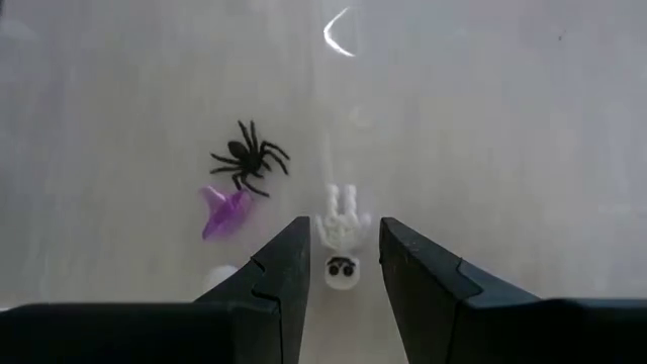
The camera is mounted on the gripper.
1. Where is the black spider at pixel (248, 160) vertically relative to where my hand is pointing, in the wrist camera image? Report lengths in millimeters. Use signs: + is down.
-18
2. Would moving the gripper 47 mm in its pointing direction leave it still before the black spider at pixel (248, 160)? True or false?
False
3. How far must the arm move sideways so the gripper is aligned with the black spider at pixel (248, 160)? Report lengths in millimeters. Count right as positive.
-40
